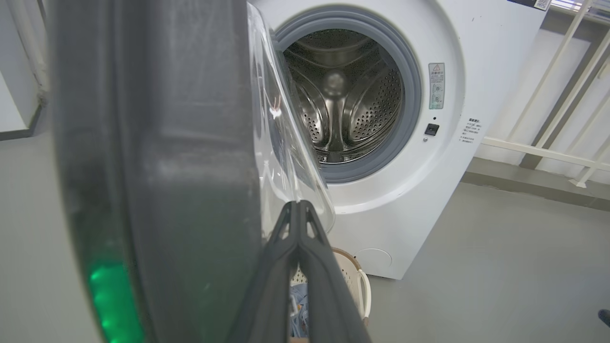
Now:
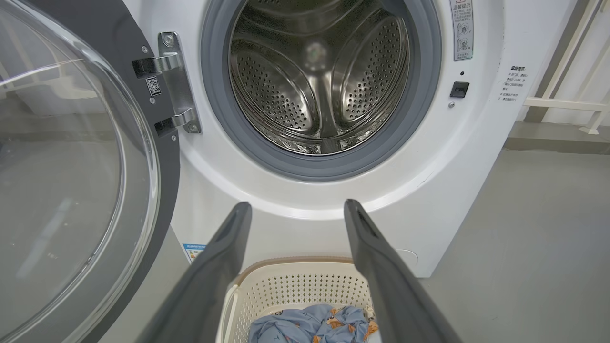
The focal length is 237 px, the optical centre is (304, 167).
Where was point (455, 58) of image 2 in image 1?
[430, 107]
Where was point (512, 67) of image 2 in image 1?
[469, 119]
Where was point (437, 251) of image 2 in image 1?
[407, 256]
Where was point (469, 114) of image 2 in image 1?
[437, 148]
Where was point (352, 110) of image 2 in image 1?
[358, 132]
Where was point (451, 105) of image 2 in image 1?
[424, 140]
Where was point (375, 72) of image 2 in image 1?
[381, 104]
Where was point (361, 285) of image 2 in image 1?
[341, 272]
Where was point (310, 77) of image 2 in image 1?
[326, 100]
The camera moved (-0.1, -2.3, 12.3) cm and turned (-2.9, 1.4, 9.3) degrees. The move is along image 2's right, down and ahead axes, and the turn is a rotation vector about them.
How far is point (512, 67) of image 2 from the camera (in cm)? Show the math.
In image 1: (469, 119)
Lens distortion: too large to triangulate
Estimated depth: about 28.8 cm
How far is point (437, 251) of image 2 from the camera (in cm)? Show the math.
In image 1: (407, 256)
Lens distortion: small
With the camera's turn undone = (407, 256) rotated by (2.9, -1.4, -9.3) degrees = (410, 225)
Disparity in x = 410 - 437 = -27 px
Pixels from centre = 410 - 304 = 106 px
Depth = (focal length * move right - pixels from centre * move ahead) / disparity = (237 * (-0.1) - 106 * 12.3) / (-27) = (-23.7 - 1303.8) / (-27) = -1327.5 / (-27) = 49.2 cm
